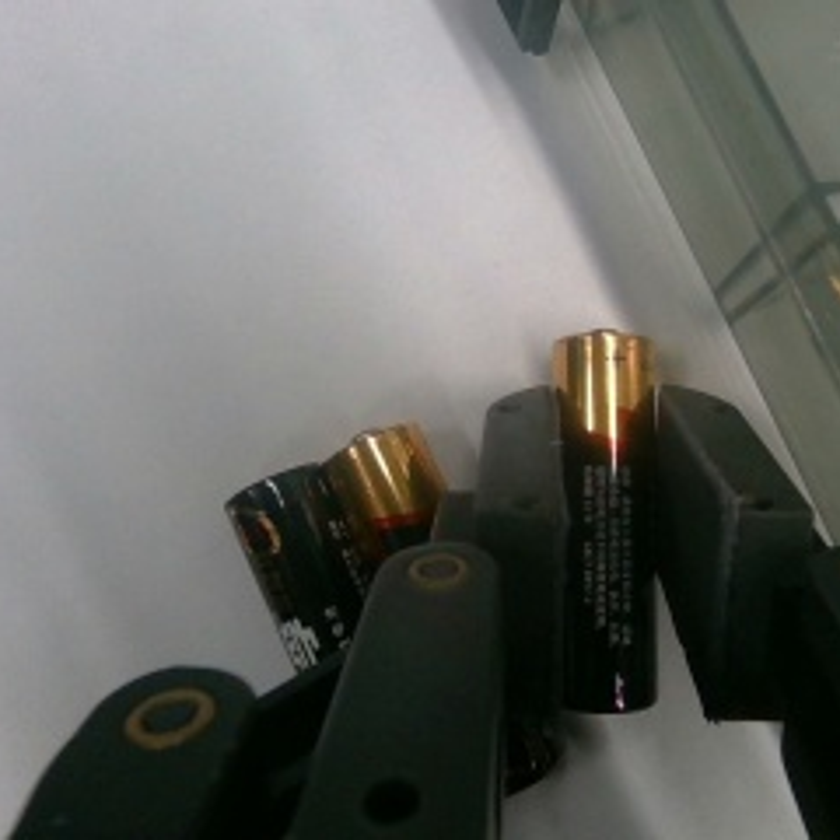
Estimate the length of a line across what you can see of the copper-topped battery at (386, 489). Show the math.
Physical size ≈ 1.3 cm
Opposite edges: (352, 513), (433, 459)
Size in pixels = √((433 − 352)² + (513 − 459)²) = 97 px
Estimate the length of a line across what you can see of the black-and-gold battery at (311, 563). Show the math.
Physical size ≈ 1.3 cm
Opposite edges: (261, 584), (355, 545)
Size in pixels = √((355 − 261)² + (584 − 545)²) = 102 px
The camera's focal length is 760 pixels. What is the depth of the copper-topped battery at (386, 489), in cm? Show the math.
Distance from the camera = focal length × physical size ÷ size in pixels = 760 × 1.3 ÷ 97 = 10.2 cm
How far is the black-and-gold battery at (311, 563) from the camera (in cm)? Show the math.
Distance from the camera = focal length × physical size ÷ size in pixels = 760 × 1.3 ÷ 102 = 9.7 cm
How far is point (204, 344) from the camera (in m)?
0.113
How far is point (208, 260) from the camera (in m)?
0.115
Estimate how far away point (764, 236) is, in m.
0.079
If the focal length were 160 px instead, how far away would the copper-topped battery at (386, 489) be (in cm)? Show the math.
Distance from the camera = focal length × physical size ÷ size in pixels = 160 × 1.3 ÷ 97 = 2.1 cm
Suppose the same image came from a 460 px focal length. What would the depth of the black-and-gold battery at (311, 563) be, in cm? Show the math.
Distance from the camera = focal length × physical size ÷ size in pixels = 460 × 1.3 ÷ 102 = 5.9 cm
